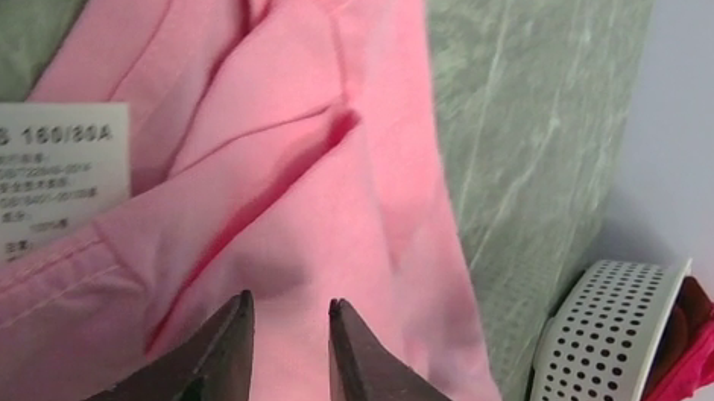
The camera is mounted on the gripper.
(1) How far should you strafe to line up with the white perforated basket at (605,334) (cm)? Digits only. Count right as positive.
Solution: 24.3
(2) How far must the arm move sideways so the gripper is aligned with the white size label (cm)? Digits only. Count right as positive.
Solution: -4.5
(3) The white perforated basket: how far in front of the fingers, along the direction the hand points (cm)? Digits only.
Solution: 17.1
